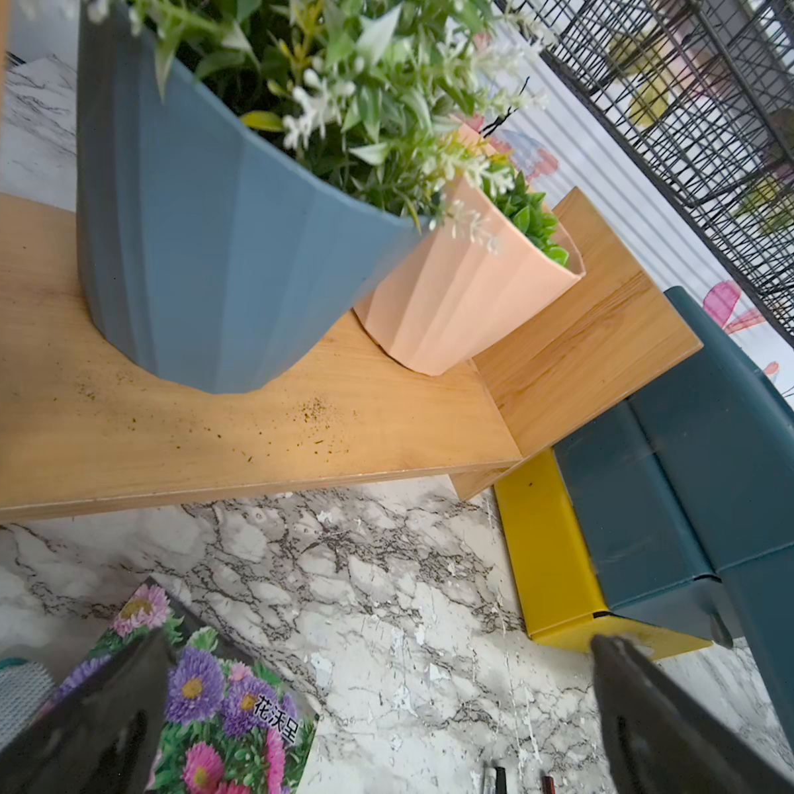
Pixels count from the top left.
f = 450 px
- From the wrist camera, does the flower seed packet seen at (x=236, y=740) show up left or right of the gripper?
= left
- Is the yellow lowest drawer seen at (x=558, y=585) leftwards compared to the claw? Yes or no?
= no
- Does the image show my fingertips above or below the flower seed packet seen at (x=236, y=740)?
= above
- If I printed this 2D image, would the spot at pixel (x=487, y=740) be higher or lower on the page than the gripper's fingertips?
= lower
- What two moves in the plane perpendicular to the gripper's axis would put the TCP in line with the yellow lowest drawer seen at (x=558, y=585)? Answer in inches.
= 5.7 to the right, 7.5 down
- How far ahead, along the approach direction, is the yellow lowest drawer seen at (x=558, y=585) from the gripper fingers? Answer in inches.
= 7.6
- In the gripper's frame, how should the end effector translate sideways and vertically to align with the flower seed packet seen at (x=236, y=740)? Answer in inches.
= 2.5 to the left, 4.9 down
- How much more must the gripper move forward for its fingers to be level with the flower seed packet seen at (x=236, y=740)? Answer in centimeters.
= 5.2
